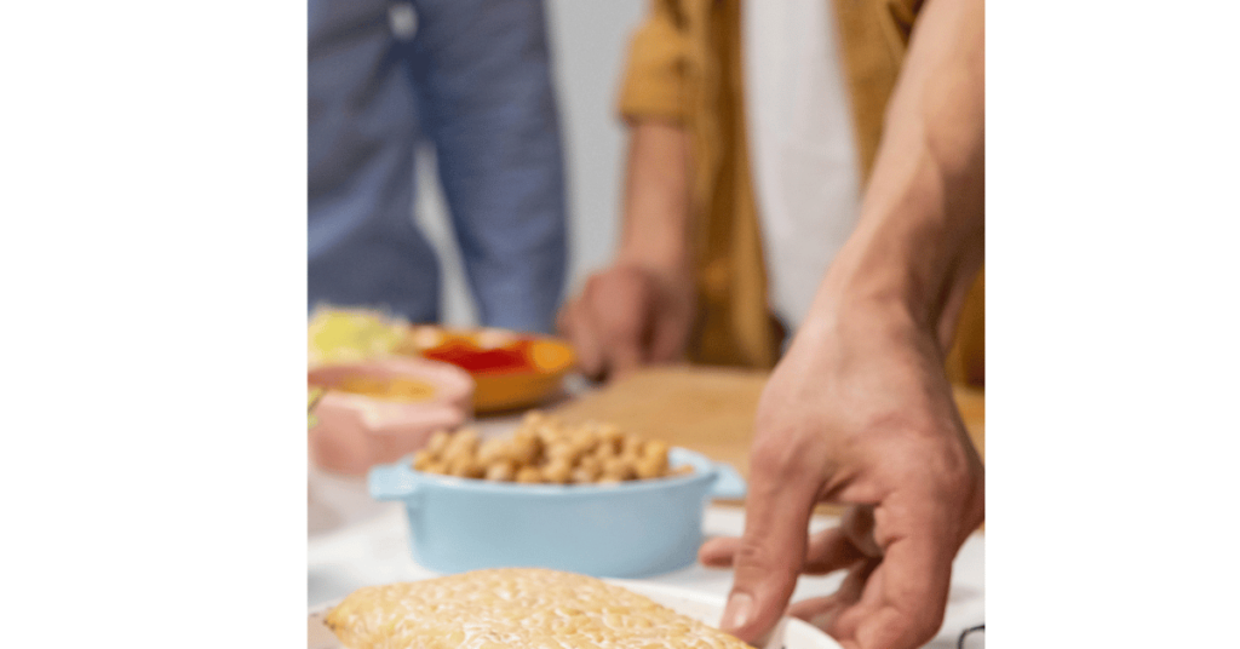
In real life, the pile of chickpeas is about 0.126 m long.
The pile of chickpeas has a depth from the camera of 0.645 m.
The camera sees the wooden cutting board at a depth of 0.985 m.
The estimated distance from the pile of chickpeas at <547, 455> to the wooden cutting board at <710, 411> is 0.354 m.
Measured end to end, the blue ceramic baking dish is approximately 0.165 m.
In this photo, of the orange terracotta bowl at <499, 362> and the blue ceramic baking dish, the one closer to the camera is the blue ceramic baking dish.
